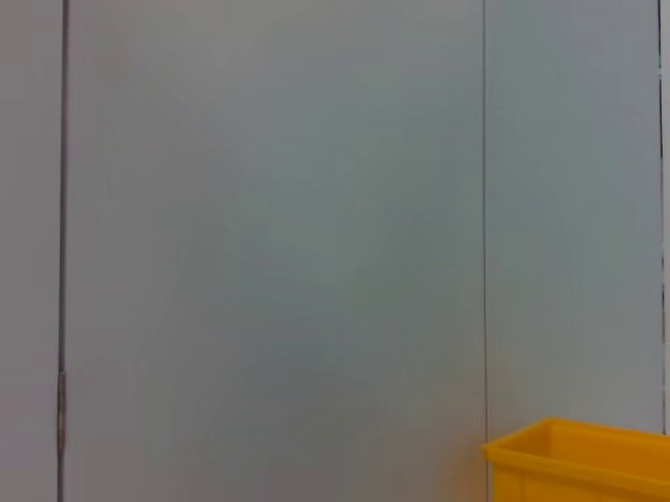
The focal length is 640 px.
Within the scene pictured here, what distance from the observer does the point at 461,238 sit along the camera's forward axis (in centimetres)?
61.8

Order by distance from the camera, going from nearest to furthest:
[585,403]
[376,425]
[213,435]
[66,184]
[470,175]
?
[66,184] < [213,435] < [376,425] < [470,175] < [585,403]

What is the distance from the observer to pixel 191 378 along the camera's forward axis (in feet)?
1.426

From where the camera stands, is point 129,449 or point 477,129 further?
point 477,129

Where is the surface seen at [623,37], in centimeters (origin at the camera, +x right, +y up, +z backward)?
(38.6, 28.4, -84.1)

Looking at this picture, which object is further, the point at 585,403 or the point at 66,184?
the point at 585,403

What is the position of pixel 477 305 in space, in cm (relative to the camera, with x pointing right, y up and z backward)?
(14.8, -5.1, -63.1)

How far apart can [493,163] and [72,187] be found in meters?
0.421

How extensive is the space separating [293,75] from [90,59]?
15.4cm

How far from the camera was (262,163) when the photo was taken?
0.474 meters

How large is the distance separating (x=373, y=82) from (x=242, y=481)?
33.8cm

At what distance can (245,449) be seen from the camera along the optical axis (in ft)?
1.508

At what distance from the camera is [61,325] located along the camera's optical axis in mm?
385

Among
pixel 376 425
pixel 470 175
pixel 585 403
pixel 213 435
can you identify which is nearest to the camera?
pixel 213 435

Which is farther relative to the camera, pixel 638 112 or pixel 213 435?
pixel 638 112

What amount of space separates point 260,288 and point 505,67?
1.242 ft

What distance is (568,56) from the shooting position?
2.468 ft

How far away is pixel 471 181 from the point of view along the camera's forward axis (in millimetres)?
630

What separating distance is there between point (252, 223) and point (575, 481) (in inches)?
12.56

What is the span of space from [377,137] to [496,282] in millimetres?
211

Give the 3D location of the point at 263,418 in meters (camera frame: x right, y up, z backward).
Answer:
(-0.048, -0.121, -0.470)

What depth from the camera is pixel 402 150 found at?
22.35 inches

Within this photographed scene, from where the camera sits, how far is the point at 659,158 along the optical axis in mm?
904
